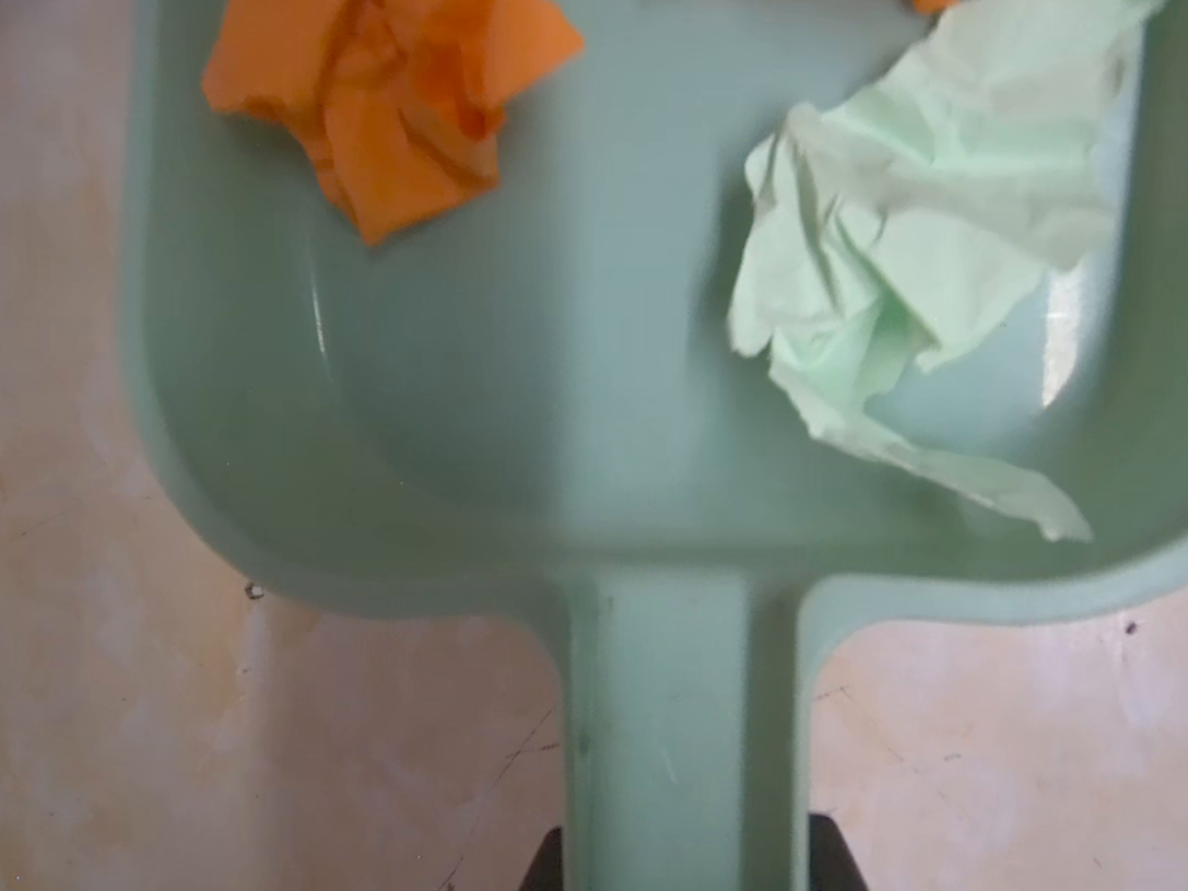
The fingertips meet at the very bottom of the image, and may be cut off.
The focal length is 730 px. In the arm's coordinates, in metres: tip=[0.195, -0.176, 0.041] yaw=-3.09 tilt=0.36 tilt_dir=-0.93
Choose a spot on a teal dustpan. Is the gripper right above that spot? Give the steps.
Teal dustpan: pixel (459, 421)
Spot straight below the gripper: (668, 879)
Gap right in the image ≈ -0.037 m
Gap up in the image ≈ 0.052 m
Image right, in the arm's axes = (cos(yaw), sin(yaw)) = (cos(-3.09), sin(-3.09)) = (-0.999, -0.052)
Image up, in the arm's axes = (-sin(yaw), cos(yaw)) = (0.052, -0.999)
Move = gap right × image right + gap up × image up = -0.037 × (-0.999, -0.052) + 0.052 × (0.052, -0.999) = (0.040, -0.050) m
Goal = tip + move = (0.195, -0.176) + (0.040, -0.050) = (0.235, -0.226) m
Distance to move = √(0.040² + (-0.050)²) = 0.064 m
Lined up (within 0.02 m)? 0.064 ≥ 0.02, so no
